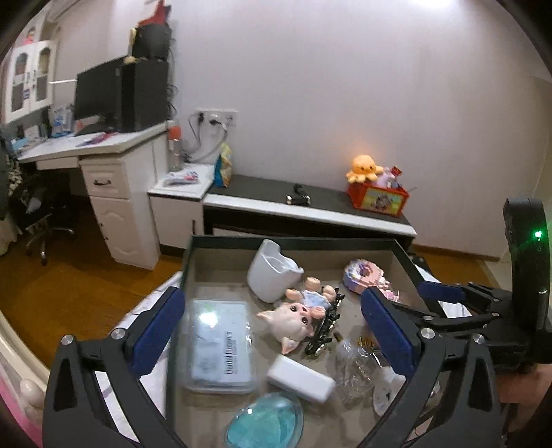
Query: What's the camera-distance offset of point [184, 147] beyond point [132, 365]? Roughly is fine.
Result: The front-to-back separation from point [132, 365] back to point [184, 147] is 1110mm.
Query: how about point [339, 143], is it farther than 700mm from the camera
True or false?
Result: true
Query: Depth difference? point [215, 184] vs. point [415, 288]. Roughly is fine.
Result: The offset in depth of point [215, 184] relative to point [415, 288] is 890mm.
